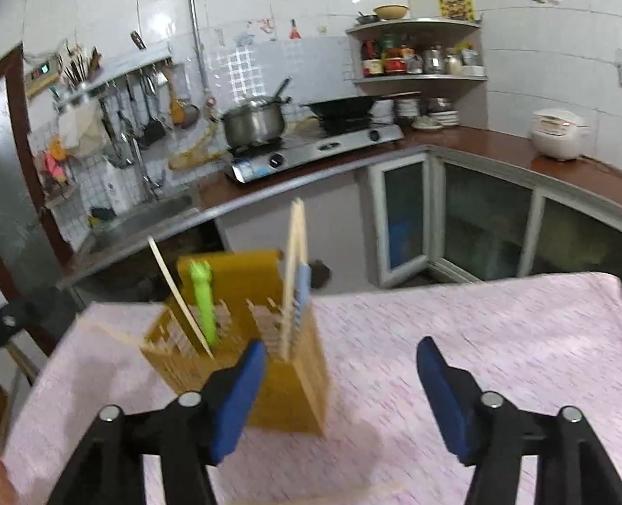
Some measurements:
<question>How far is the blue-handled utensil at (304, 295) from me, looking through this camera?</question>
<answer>About 242 millimeters.</answer>
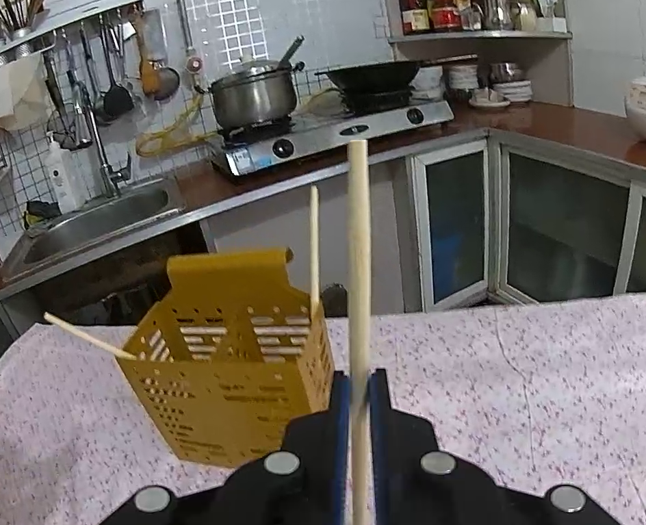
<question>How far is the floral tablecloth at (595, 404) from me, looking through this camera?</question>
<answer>About 307 millimeters.</answer>
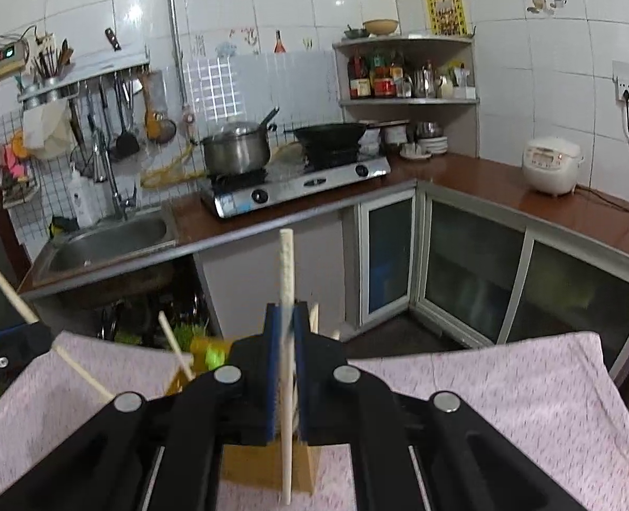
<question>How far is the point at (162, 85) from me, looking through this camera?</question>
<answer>About 1106 millimeters.</answer>
